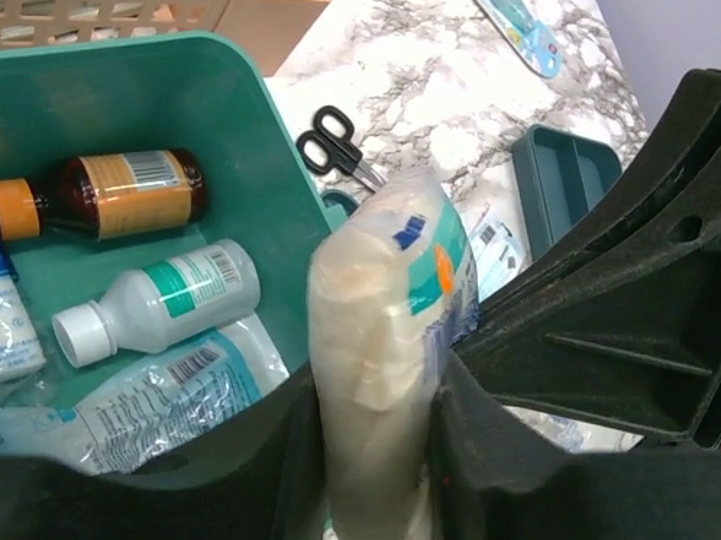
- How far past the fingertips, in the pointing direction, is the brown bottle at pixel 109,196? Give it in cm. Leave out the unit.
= 13.7
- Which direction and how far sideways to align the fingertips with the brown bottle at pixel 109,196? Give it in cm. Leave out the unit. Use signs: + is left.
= +14.3
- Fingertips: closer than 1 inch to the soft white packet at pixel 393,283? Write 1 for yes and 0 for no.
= 0
